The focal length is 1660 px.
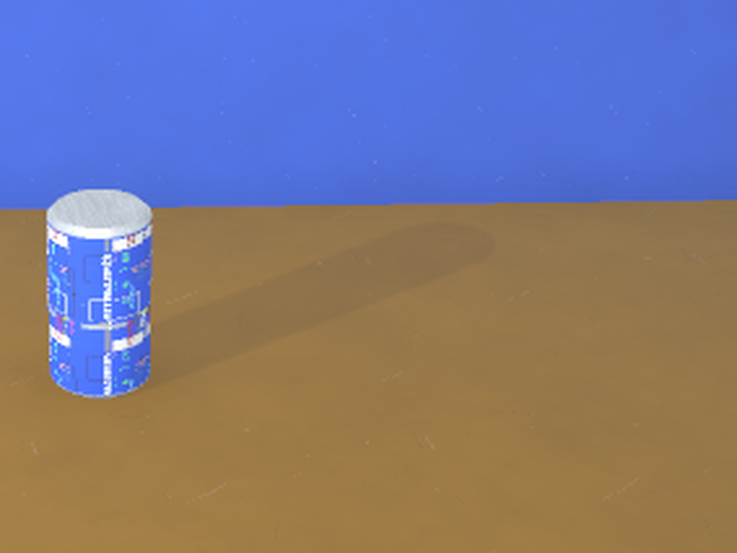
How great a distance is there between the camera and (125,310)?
103.3 cm

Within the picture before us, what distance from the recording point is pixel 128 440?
3.346ft

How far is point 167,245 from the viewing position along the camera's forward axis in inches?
49.62

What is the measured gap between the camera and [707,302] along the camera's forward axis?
4.056 ft

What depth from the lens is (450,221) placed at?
132.8cm

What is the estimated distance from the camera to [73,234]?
1.003m
